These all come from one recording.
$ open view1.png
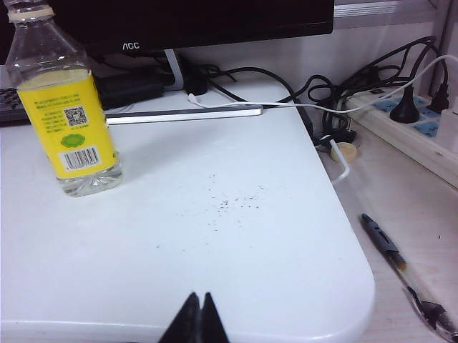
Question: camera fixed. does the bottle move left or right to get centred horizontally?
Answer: right

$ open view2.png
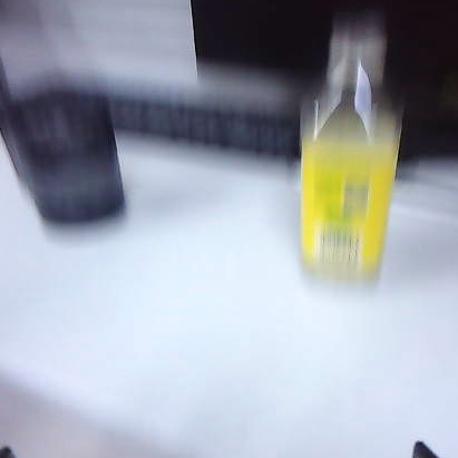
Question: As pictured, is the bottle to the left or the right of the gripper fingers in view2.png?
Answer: right

